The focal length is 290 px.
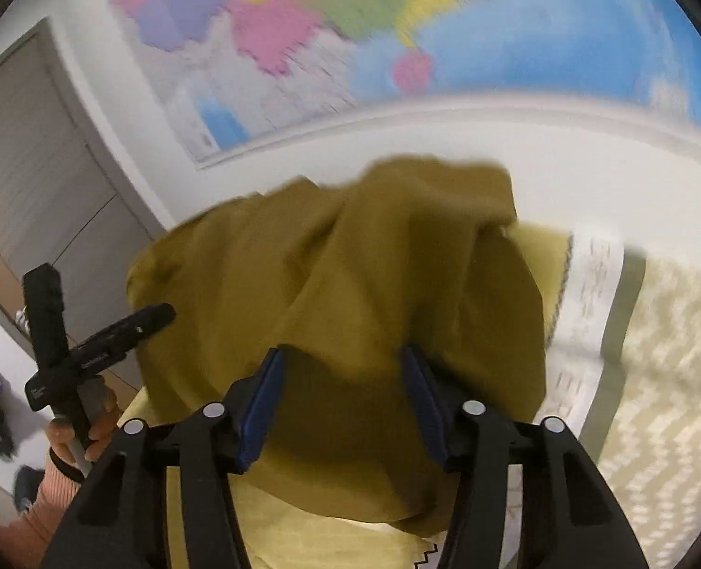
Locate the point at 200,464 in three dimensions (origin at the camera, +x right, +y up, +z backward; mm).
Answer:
(-34, -42, -51)

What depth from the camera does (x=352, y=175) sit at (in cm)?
28.1

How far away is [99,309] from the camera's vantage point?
909 millimetres

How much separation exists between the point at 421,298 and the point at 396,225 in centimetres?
3.6

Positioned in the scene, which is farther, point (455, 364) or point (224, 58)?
point (224, 58)

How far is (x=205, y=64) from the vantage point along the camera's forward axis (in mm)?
257

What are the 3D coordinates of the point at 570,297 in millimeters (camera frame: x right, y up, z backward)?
(174, -11, -179)

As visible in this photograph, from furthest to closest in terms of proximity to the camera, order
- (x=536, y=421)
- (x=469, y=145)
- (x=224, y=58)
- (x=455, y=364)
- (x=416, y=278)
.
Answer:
(x=224, y=58), (x=469, y=145), (x=536, y=421), (x=416, y=278), (x=455, y=364)

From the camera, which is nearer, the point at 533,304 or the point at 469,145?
the point at 533,304

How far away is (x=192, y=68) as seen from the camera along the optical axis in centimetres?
27.2

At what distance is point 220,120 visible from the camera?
1.110ft

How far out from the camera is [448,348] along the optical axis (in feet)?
0.32

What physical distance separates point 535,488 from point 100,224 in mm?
1374

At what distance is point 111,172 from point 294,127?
3.601 feet

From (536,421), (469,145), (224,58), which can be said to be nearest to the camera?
(536,421)

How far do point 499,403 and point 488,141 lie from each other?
0.17m

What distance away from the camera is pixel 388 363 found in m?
0.11

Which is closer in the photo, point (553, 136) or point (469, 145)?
point (553, 136)

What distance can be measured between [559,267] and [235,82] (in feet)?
1.25

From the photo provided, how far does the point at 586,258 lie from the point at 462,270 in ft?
0.48

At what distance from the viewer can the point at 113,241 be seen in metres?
0.91

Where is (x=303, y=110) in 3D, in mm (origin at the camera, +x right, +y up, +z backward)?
(-46, 174, -250)

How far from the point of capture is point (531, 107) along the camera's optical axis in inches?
5.06
